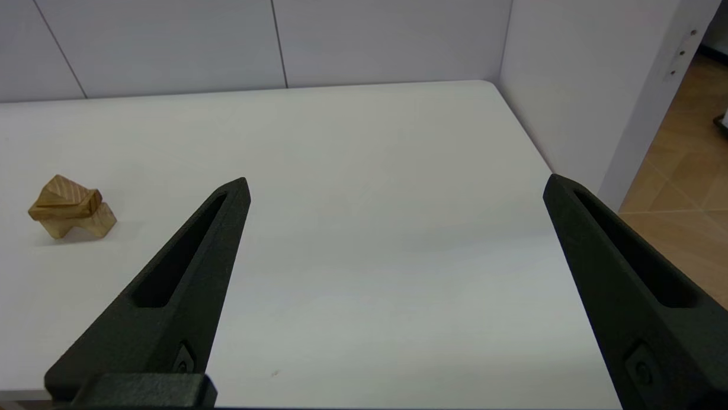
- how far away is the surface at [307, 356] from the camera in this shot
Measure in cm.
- Looks like 29.4 cm.
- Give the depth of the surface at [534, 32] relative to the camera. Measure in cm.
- 51.9 cm, roughly.
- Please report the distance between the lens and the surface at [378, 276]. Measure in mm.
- Around 351 mm.
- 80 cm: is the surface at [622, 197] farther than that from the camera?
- no
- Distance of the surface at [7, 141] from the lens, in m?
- About 0.597 m.
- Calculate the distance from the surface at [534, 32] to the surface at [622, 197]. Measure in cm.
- Straight line: 26.8 cm.
